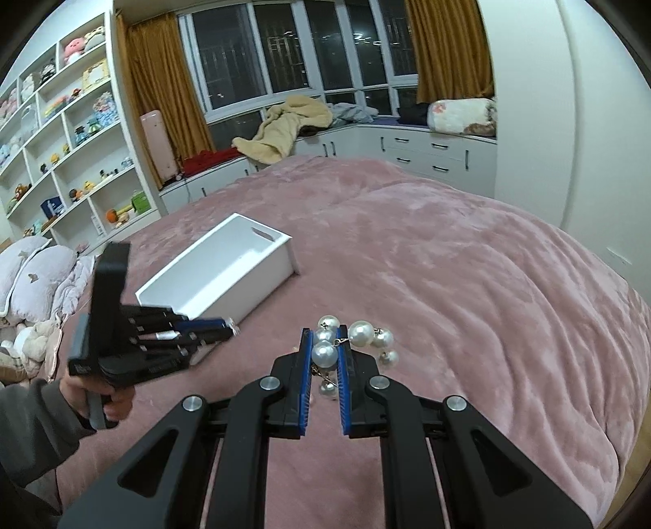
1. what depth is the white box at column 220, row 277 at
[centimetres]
approx. 53.6 cm
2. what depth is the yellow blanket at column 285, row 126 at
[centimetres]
approx. 180.8 cm
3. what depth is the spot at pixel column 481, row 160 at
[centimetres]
approx. 120.6 cm
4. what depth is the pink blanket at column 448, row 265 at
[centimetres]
approx. 43.4 cm
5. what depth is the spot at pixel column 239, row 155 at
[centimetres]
approx. 165.0 cm
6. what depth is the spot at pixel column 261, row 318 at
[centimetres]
approx. 43.1 cm
